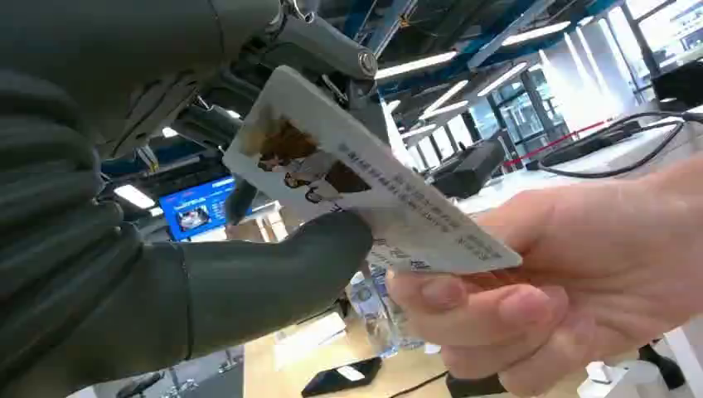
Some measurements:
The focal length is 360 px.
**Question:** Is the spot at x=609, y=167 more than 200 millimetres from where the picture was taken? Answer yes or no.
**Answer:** yes

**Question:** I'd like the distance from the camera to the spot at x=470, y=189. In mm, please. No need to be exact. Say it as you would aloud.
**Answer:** four hundred seventy-seven millimetres

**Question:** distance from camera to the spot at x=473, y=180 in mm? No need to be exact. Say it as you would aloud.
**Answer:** four hundred sixty-nine millimetres

